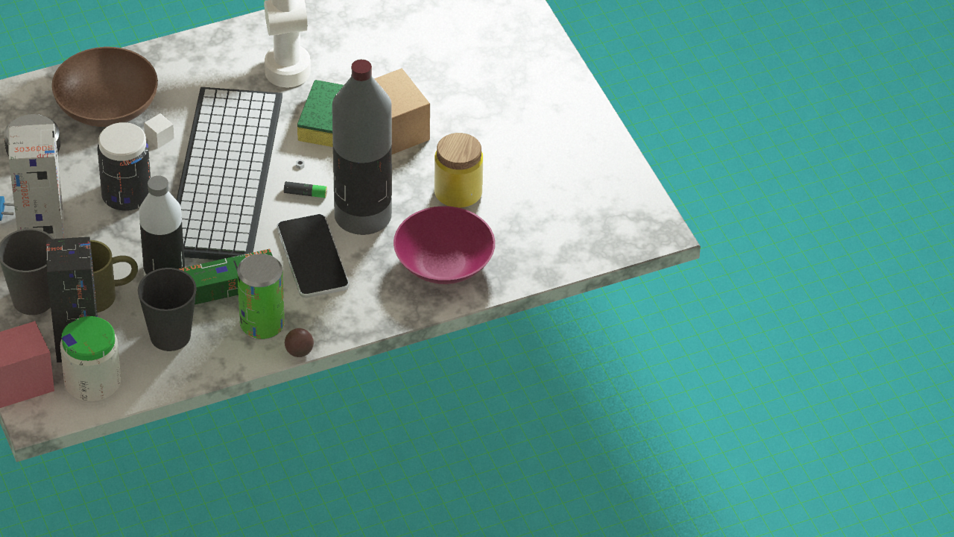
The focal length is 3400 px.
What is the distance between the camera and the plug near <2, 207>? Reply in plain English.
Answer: 5.16 m.
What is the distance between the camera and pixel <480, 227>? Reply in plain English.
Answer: 5.12 m.
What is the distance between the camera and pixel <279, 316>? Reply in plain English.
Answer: 4.99 m.
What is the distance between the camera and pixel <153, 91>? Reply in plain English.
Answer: 5.32 m.
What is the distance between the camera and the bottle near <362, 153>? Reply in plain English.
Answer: 5.03 m.
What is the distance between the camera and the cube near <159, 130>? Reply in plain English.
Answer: 5.25 m.
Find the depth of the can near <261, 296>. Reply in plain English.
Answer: Looks like 4.93 m.
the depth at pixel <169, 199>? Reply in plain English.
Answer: Its depth is about 4.97 m.
